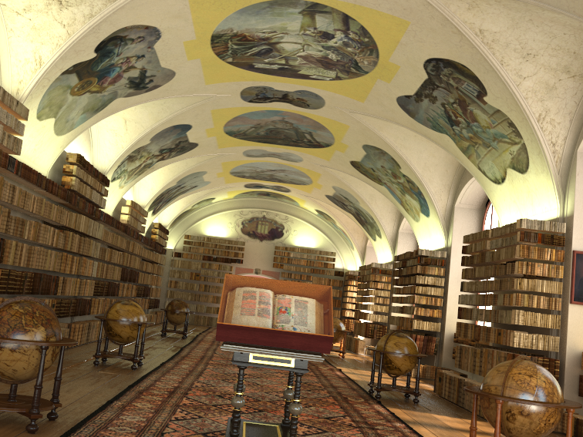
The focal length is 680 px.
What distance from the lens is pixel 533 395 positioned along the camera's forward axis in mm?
7682

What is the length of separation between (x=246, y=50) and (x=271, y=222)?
23.3 metres

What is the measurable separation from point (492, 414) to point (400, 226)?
69.4 feet

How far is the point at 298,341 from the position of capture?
7.35 meters

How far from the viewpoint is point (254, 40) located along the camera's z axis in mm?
15260

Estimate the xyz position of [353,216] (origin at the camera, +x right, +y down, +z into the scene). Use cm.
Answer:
(293, -8, 3268)

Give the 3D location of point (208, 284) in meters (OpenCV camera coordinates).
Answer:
(-4.64, 3.67, 38.14)

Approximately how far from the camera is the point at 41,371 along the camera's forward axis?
740 cm

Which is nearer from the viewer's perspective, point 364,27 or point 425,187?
point 364,27

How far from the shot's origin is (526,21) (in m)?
11.8

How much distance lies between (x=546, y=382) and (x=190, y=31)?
33.1 ft

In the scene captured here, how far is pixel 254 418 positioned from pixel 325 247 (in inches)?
1145

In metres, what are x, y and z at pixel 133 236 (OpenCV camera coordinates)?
(-6.04, 0.68, 25.91)

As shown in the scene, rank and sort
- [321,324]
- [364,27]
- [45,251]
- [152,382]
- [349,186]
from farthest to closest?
[349,186]
[45,251]
[364,27]
[152,382]
[321,324]

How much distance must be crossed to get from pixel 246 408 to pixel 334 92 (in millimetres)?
9974

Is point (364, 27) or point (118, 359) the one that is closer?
point (364, 27)

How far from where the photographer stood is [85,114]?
16.1 metres

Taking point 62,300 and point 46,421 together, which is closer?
point 46,421

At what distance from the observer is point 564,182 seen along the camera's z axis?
45.0ft

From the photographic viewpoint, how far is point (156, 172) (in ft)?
91.5

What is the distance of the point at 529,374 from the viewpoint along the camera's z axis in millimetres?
7819

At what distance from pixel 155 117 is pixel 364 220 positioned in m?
13.8

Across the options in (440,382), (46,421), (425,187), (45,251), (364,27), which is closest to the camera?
(46,421)
